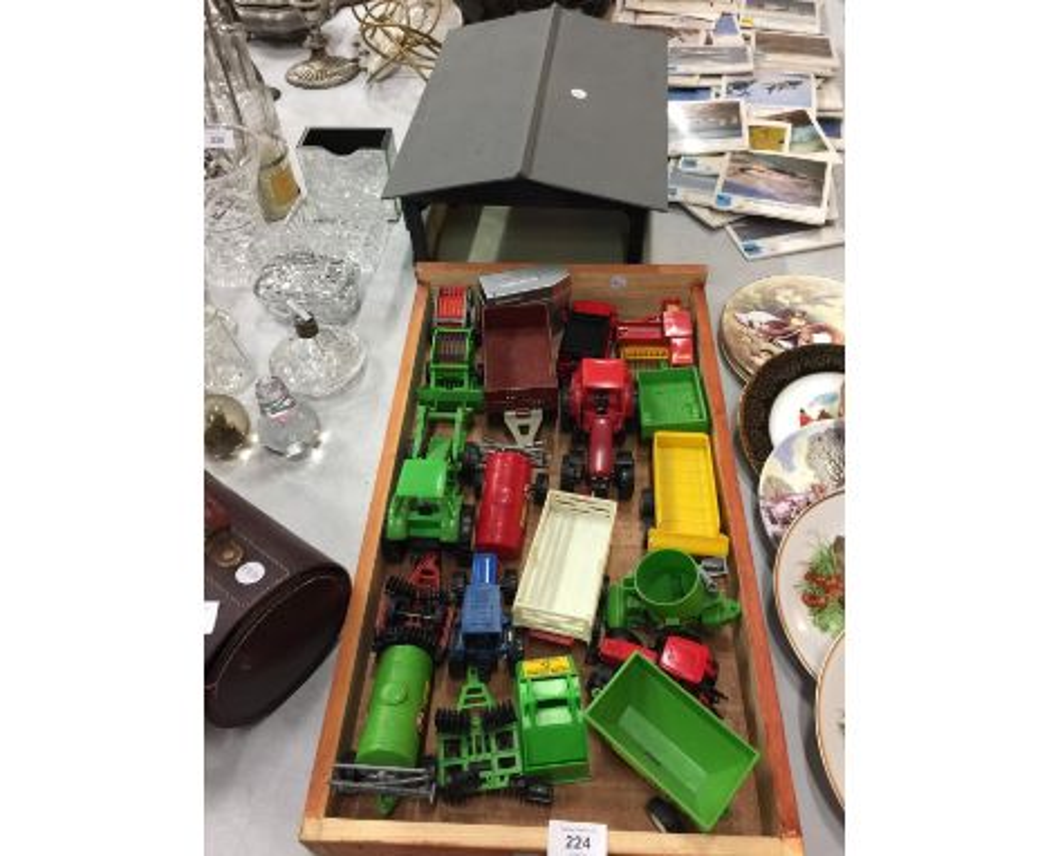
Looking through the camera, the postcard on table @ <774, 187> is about 1427 mm away.
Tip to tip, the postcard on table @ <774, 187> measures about 150 mm.
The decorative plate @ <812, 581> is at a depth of 965 mm.
